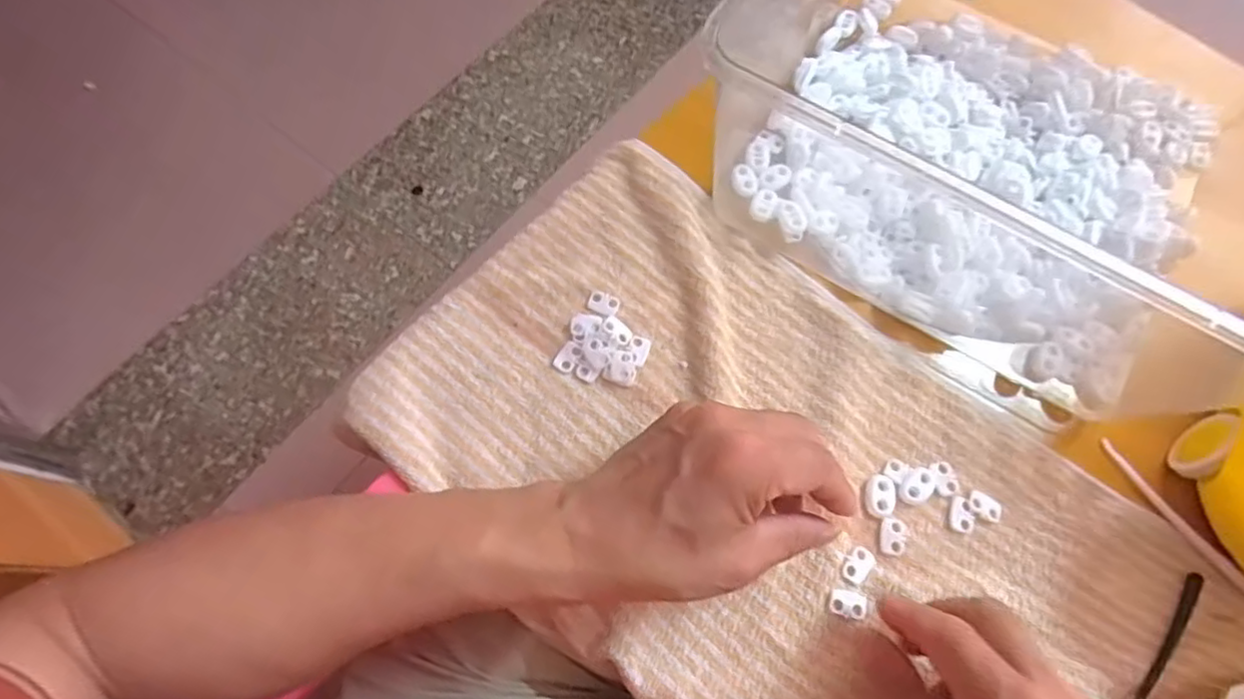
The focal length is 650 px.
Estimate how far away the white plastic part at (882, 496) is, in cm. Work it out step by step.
Edge pixels: (880, 474), (880, 518)
Real span: about 2.4 cm
Span in pixels = 518 - 474 = 44 px
Distance from the camera = focal length * real span / span in pixels = 650 * 2.4 / 44 = 35.5 cm
